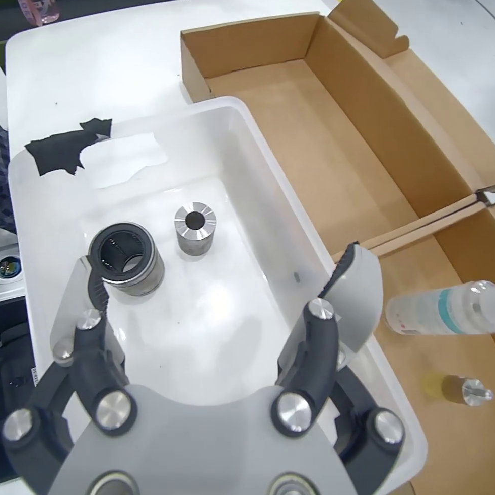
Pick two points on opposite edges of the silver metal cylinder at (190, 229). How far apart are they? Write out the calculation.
True size ~ 3.5 cm
Endpoints: (175, 229), (214, 229)
Apparent size = 214 - 175 = 39 px
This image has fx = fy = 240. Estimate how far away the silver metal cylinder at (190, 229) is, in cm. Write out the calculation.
Depth = focal length * true size / apparent size = 240 * 3.5 / 39 = 21.5 cm
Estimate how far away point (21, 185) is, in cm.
18.0
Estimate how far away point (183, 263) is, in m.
0.256
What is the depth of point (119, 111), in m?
0.322
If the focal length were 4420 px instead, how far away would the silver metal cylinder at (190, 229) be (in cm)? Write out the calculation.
Depth = focal length * true size / apparent size = 4420 * 3.5 / 39 = 396.7 cm
